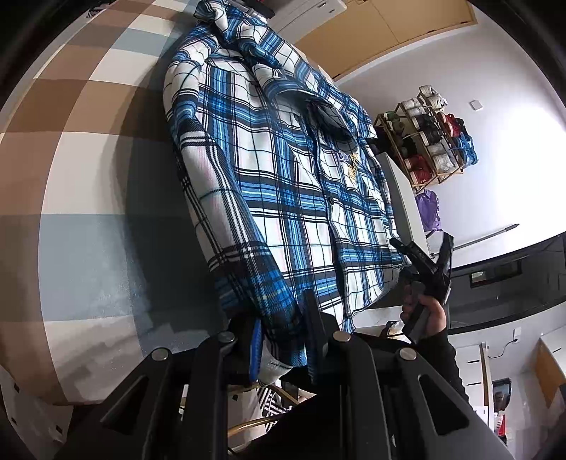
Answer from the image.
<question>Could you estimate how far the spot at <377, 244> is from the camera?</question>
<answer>approx. 0.379 m</answer>
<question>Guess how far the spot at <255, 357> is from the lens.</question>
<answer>approx. 0.072 m</answer>
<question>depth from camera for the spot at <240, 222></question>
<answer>approx. 0.103 m</answer>
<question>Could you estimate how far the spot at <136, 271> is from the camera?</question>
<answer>approx. 0.116 m</answer>
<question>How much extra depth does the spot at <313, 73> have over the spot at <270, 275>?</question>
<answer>approx. 0.221 m</answer>
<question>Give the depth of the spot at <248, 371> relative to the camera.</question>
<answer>approx. 0.063 m</answer>
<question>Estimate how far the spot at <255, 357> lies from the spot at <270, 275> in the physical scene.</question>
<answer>approx. 0.041 m</answer>
